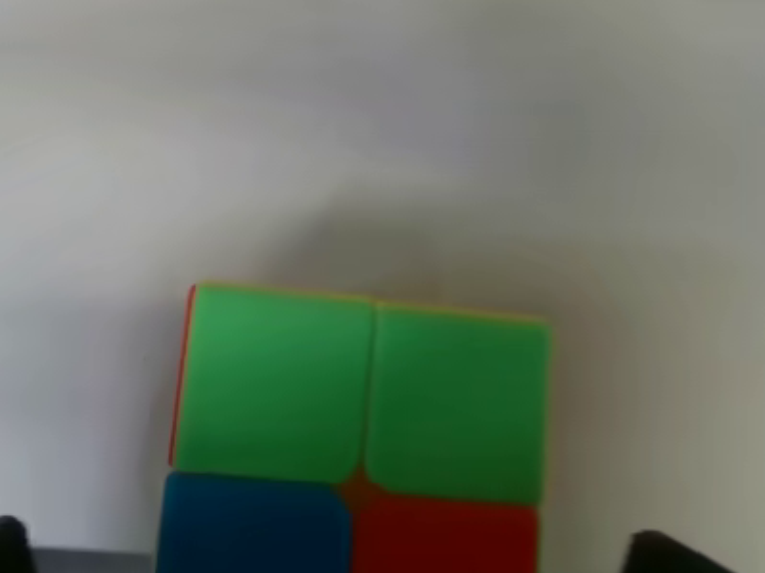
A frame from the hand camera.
- how should u move the fingers to reach the puzzle cube at (359, 470) (side, height, depth)
Measure in cm.
- Right 0.5 cm, up 1.0 cm and forward 0.4 cm
